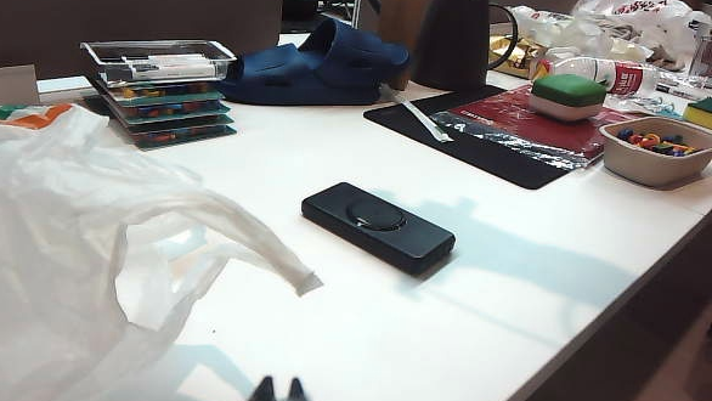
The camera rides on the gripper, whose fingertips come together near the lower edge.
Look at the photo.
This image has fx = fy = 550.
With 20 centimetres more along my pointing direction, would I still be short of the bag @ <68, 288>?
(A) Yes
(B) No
B
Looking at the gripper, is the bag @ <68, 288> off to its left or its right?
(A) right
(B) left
B
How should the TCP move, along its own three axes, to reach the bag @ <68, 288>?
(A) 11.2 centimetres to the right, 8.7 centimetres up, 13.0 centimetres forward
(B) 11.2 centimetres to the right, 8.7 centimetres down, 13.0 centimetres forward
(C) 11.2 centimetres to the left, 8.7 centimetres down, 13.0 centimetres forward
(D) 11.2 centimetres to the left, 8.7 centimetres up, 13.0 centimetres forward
C
